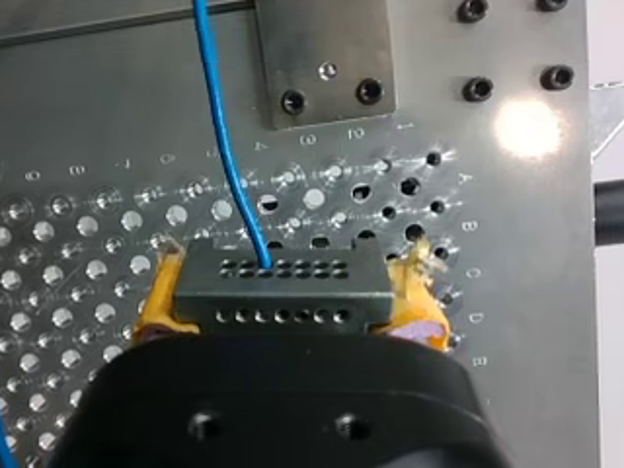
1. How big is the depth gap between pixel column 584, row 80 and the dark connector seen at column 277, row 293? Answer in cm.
Seen from the camera, pixel column 584, row 80 lies further off than the dark connector seen at column 277, row 293 by about 12.3 centimeters.
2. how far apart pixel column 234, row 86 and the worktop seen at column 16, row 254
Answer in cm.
The actual distance between pixel column 234, row 86 and the worktop seen at column 16, row 254 is close to 12.4 centimeters.
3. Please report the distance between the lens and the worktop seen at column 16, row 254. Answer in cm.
Relative to the camera, the worktop seen at column 16, row 254 sits at a depth of 25.6 centimeters.
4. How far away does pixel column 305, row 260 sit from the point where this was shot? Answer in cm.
The z-distance from the camera to pixel column 305, row 260 is 12.5 centimeters.
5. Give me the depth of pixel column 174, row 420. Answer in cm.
Pixel column 174, row 420 has a depth from the camera of 7.3 centimeters.
